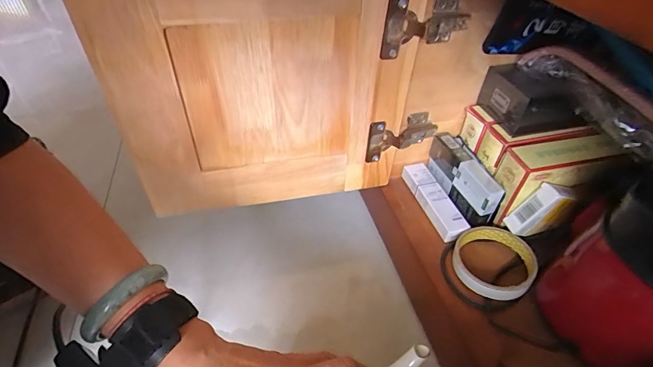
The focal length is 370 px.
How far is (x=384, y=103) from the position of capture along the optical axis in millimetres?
419

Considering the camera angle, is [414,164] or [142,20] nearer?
[142,20]

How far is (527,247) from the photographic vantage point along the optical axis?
417 mm

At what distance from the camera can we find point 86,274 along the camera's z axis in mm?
247

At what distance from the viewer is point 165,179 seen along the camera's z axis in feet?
1.39

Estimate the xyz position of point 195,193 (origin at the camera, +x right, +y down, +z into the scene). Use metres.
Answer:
(-0.158, 0.012, 0.446)

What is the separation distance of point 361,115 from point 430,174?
0.472ft

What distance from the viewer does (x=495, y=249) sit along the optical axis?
44.2 centimetres

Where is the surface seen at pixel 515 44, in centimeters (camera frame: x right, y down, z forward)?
(21.0, -15.5, 41.4)

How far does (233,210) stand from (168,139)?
22.3 centimetres

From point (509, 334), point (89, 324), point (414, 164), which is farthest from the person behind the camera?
point (414, 164)

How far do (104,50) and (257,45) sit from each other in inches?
5.04

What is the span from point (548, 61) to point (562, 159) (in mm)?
108

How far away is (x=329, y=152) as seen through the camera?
0.46 meters

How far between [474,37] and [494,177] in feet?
0.52

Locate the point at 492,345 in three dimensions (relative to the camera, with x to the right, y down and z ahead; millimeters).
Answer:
(156, 153, 349)

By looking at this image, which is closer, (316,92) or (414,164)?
(316,92)

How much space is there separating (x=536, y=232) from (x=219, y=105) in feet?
1.24

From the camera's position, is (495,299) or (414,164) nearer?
(495,299)

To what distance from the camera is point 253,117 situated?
0.40 meters

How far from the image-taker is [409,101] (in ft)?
1.47

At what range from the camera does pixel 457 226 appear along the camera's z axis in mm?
445

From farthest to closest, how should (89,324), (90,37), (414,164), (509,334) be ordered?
(414,164) > (509,334) > (90,37) > (89,324)
